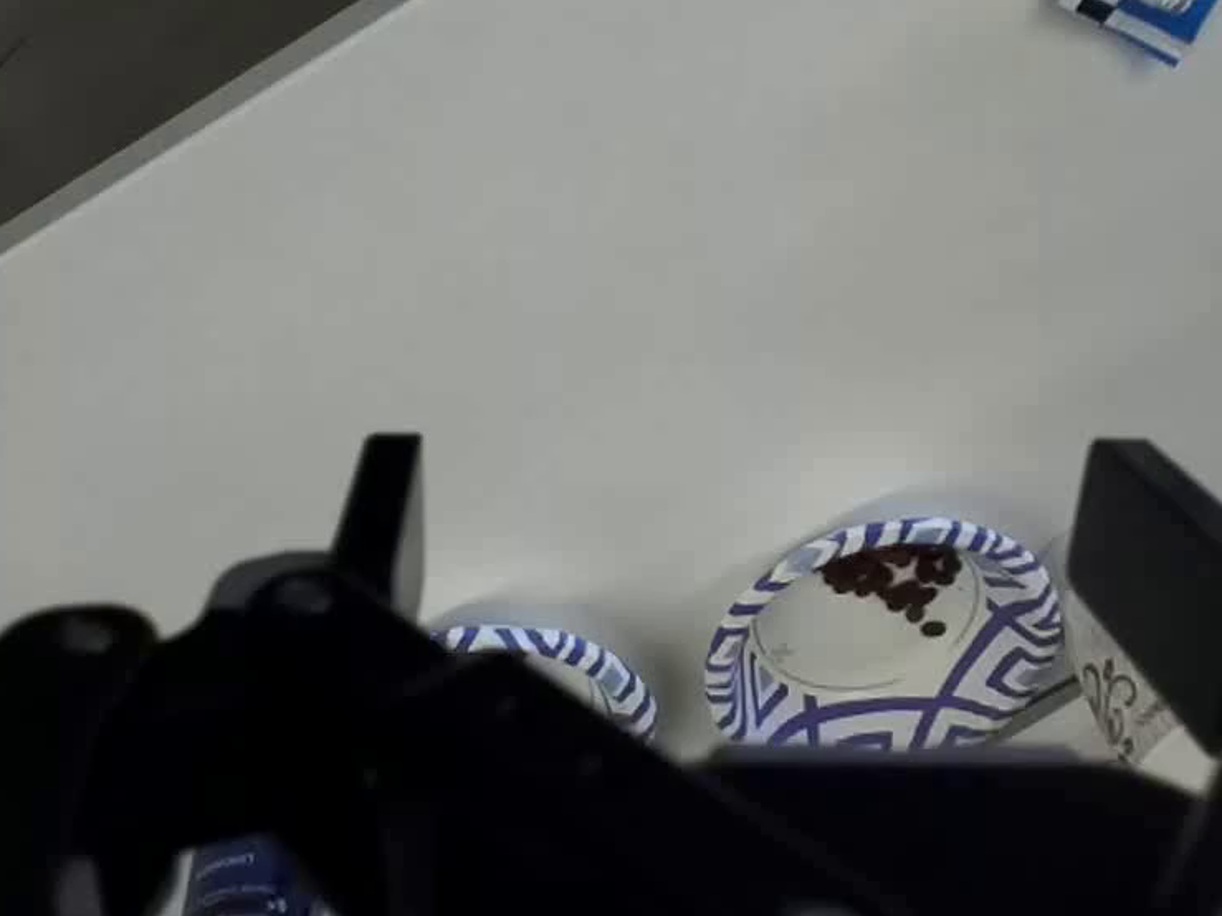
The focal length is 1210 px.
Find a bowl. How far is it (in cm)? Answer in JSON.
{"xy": [875, 657], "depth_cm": 55.3}
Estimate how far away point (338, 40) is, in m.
0.404
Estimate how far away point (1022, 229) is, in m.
0.447
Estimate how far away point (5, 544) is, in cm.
49.2
